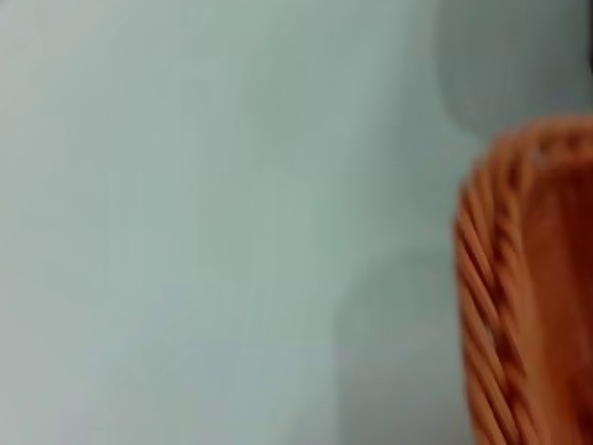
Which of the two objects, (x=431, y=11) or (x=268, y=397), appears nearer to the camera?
(x=268, y=397)

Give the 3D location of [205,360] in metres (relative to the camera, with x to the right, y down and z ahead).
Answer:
(-0.031, 0.047, 0.372)

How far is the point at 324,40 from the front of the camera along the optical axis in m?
0.470

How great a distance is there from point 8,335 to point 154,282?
5.4 centimetres

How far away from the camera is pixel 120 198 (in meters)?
0.418

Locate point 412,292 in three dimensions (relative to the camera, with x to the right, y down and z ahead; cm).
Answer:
(4.1, 2.5, 38.8)

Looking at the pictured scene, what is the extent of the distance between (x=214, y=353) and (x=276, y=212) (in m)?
0.065

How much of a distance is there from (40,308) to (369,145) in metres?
0.142

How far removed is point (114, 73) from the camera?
45.9cm

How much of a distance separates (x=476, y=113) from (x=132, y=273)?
155 millimetres

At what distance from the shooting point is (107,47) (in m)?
0.468

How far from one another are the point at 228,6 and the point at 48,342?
0.596 ft

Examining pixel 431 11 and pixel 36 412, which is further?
pixel 431 11

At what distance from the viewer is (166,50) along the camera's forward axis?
0.466 metres

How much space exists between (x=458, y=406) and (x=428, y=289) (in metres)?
0.047

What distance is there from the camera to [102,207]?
0.416 metres

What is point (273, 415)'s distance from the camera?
358mm

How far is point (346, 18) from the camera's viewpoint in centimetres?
47.8

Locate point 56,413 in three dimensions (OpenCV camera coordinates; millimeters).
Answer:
(-80, 64, 363)

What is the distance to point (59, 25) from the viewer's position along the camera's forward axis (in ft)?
1.559
